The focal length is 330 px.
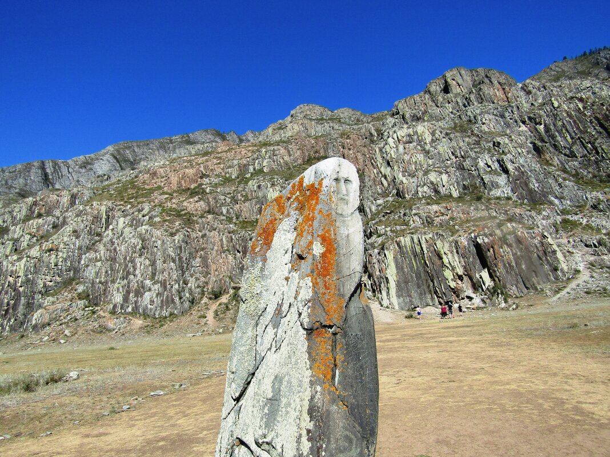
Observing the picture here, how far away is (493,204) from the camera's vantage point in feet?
162

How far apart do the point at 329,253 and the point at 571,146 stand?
76.3 m

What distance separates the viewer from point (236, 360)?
14.2 feet

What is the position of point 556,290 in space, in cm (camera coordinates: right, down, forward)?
(2813, 691, 3753)

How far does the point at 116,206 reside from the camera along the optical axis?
6550cm

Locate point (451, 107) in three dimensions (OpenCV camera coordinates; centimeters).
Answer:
(3234, -2673, 7394)

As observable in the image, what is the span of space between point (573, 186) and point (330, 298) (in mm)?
66321

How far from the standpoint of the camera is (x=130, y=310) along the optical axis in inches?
2018

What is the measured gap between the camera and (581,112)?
62.8 metres

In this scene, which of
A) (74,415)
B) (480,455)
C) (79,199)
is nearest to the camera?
(480,455)

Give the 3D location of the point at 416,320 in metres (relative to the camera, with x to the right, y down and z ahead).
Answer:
(12.19, 10.10, 36.56)

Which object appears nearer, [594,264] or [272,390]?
[272,390]

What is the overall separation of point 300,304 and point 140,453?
18.4 ft

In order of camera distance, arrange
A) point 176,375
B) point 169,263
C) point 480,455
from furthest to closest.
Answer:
point 169,263 → point 176,375 → point 480,455

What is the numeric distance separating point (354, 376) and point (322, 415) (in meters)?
0.53

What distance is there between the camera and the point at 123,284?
53.2 metres

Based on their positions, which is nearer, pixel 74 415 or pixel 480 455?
pixel 480 455

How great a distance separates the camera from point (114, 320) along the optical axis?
49.0 m

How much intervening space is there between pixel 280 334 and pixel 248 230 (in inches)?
2261

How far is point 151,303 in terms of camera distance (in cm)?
5144

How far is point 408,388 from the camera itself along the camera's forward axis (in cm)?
923

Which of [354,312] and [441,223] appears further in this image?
[441,223]

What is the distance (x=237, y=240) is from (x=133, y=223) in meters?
19.4
